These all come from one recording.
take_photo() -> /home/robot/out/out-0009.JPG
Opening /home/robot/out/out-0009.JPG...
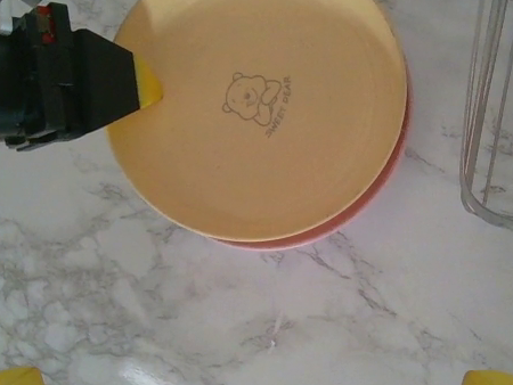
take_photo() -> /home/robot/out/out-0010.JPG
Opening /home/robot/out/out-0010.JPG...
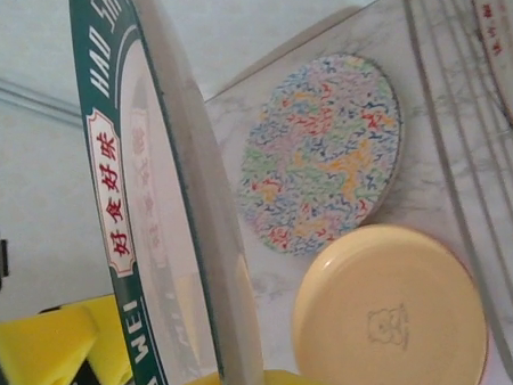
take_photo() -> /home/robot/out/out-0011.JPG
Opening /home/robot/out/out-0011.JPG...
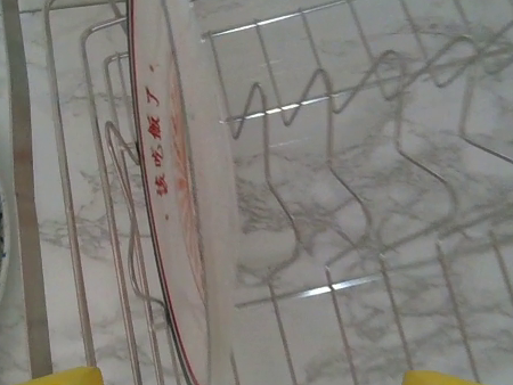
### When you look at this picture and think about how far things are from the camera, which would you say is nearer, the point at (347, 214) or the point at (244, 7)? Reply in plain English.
Weighing the point at (347, 214) against the point at (244, 7) for camera distance, the nearer is the point at (347, 214).

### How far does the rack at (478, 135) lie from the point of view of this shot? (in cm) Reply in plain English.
From the lens, the rack at (478, 135) is about 28.4 cm away.

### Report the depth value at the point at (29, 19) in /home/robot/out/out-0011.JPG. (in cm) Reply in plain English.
The photo places the point at (29, 19) in /home/robot/out/out-0011.JPG at a depth of 33.2 cm.

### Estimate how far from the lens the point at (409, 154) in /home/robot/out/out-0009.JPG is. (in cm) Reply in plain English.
Along the camera's viewing axis, the point at (409, 154) in /home/robot/out/out-0009.JPG is 31.8 cm out.

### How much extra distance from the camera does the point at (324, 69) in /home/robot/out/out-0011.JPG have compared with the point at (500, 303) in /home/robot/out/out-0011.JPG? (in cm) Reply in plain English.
The distance from the camera to the point at (324, 69) in /home/robot/out/out-0011.JPG exceeds that to the point at (500, 303) in /home/robot/out/out-0011.JPG by 4.8 cm.

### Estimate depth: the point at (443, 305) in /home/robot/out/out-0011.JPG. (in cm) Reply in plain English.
In camera coordinates, the point at (443, 305) in /home/robot/out/out-0011.JPG has a depth of 25.8 cm.

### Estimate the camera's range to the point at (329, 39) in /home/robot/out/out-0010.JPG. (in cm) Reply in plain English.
The camera is separated from the point at (329, 39) in /home/robot/out/out-0010.JPG by 61.3 cm.

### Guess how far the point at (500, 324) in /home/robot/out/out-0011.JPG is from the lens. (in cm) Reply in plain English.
The photo places the point at (500, 324) in /home/robot/out/out-0011.JPG at a depth of 25.3 cm.

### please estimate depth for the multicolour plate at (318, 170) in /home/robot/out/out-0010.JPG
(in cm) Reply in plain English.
The depth at the multicolour plate at (318, 170) in /home/robot/out/out-0010.JPG is 54.9 cm.

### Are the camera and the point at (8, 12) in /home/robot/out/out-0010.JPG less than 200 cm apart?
yes

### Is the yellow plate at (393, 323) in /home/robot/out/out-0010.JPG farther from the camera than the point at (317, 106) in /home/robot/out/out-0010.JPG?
no

